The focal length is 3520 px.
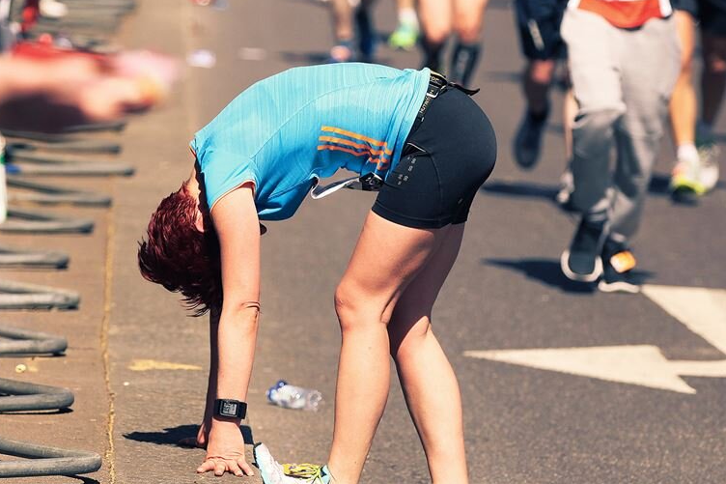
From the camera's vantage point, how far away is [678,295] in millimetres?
16148

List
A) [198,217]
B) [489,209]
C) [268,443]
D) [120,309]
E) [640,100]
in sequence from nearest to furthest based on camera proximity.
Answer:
[198,217] < [268,443] < [120,309] < [640,100] < [489,209]

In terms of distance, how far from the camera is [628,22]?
1566 centimetres

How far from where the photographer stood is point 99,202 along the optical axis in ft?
54.8

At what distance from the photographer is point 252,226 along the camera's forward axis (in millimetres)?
8679

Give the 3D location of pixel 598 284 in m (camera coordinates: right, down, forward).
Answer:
(1.09, 0.20, 16.40)

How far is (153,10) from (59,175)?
13223 millimetres

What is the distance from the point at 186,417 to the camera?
10.6 m

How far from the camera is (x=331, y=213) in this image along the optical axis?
18673 millimetres

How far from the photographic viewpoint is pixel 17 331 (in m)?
12.1

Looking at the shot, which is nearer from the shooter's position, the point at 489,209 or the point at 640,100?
the point at 640,100

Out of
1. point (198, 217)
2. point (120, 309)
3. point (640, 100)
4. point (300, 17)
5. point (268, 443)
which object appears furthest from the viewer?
point (300, 17)

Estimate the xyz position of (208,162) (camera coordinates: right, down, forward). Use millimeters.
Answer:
(-389, -199, 8851)

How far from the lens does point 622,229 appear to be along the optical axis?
640 inches

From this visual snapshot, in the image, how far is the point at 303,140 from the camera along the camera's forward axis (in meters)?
8.86

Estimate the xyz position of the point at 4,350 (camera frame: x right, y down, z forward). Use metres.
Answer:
(-1.19, 0.36, 11.65)

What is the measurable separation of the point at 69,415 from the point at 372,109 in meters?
2.07

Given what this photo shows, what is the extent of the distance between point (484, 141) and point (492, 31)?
27307mm

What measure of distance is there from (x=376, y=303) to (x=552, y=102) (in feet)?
61.1

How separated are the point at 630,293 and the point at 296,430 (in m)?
4.83

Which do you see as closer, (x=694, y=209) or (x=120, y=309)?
(x=120, y=309)

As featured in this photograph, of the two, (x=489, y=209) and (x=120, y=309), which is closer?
(x=120, y=309)

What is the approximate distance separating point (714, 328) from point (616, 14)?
1.59 meters
